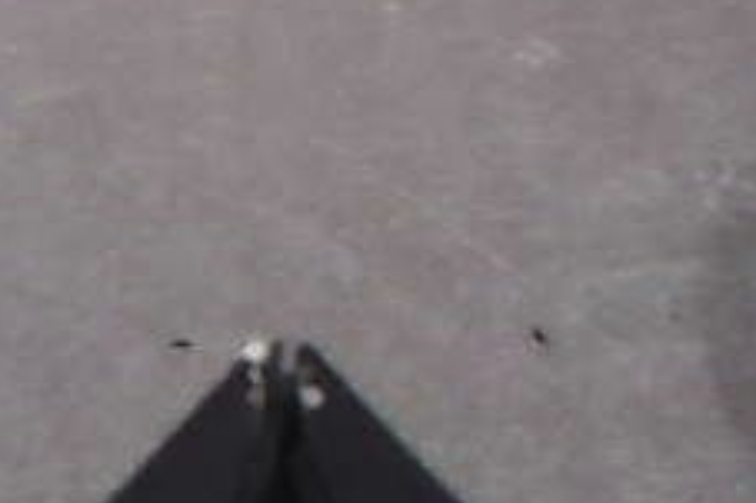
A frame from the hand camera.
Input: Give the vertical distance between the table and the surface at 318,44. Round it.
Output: 0 inches.
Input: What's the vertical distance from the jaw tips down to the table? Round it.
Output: 5 inches.
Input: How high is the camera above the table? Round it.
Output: 8 inches.
